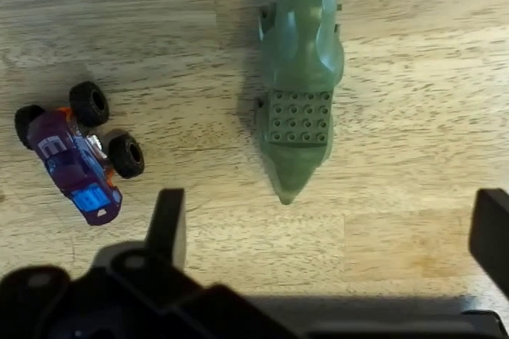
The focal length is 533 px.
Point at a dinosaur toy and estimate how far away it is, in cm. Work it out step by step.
Pixel: (303, 44)
Opposite edges: (262, 70), (342, 72)
Size in pixels = sqrt((342 - 262)**2 + (72 - 70)**2) = 80 px
True size ~ 4.0 cm
Depth = focal length * true size / size in pixels = 533 * 4.0 / 80 = 26.6 cm
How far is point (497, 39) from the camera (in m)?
0.305
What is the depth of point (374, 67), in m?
0.316
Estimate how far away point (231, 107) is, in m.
0.332
